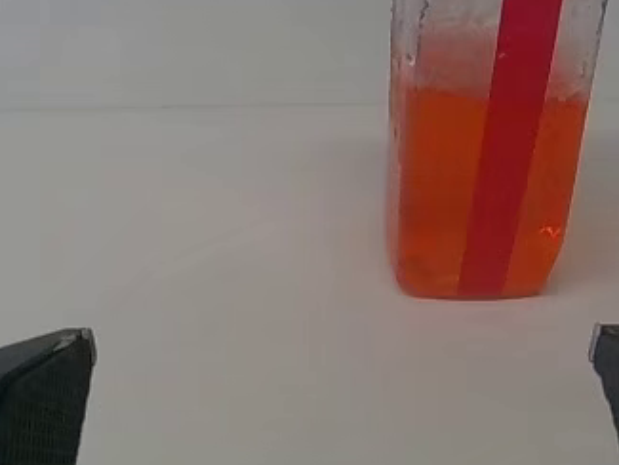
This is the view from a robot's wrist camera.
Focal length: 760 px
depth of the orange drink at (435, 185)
I'd say 18.0 cm.
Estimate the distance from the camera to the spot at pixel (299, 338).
Looks like 18.5 cm.
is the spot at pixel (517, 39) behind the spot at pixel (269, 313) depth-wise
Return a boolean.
false
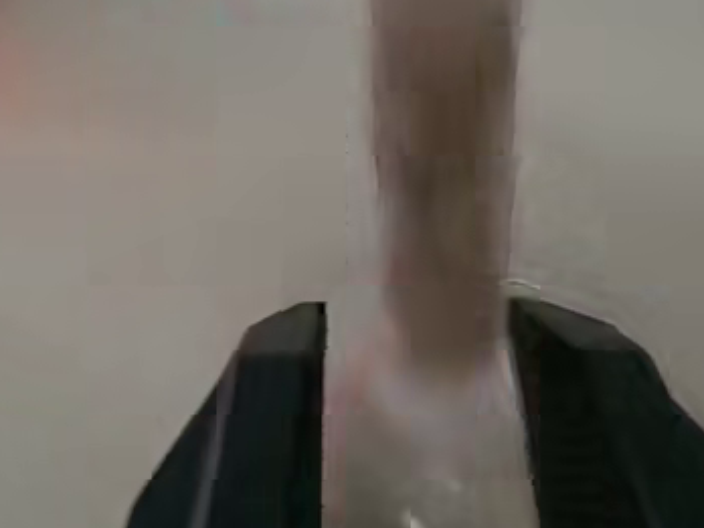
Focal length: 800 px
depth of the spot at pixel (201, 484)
I'd say 6.5 cm.
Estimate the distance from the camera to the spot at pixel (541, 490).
Looks like 8.4 cm.
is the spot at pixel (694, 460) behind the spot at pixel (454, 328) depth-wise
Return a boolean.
false
